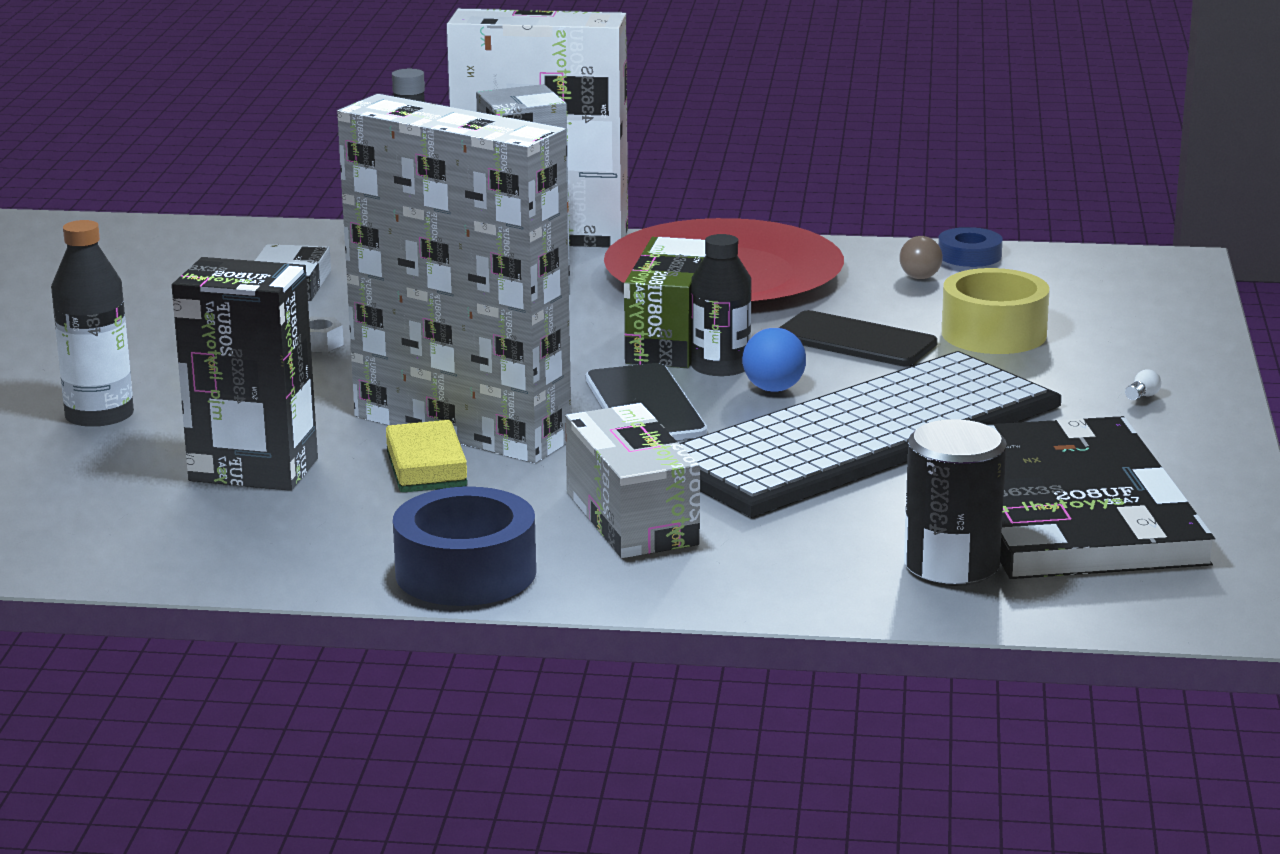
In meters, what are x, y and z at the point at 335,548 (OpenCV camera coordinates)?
(-0.240, 0.096, 2.049)

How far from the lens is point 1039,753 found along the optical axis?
3.13 metres

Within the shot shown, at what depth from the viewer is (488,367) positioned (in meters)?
2.18

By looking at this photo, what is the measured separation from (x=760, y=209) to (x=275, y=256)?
2443 mm

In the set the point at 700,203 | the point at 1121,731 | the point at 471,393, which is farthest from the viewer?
the point at 700,203

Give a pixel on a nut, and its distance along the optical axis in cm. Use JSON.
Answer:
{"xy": [325, 334], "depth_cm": 241.3}

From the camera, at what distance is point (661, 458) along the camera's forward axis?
2032 mm

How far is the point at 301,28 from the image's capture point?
6141mm

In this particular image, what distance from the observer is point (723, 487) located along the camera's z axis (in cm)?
211.4

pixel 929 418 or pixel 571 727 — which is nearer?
pixel 929 418

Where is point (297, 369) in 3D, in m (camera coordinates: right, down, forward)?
(-0.281, -0.047, 2.133)

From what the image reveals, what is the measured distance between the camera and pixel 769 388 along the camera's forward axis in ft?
7.59

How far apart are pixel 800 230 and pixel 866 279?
117 millimetres

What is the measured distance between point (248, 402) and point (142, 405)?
0.23 m

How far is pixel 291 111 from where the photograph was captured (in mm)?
5535

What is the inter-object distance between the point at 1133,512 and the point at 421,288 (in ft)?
2.03

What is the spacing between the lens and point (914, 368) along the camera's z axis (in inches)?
91.80

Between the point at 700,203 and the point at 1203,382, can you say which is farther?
the point at 700,203
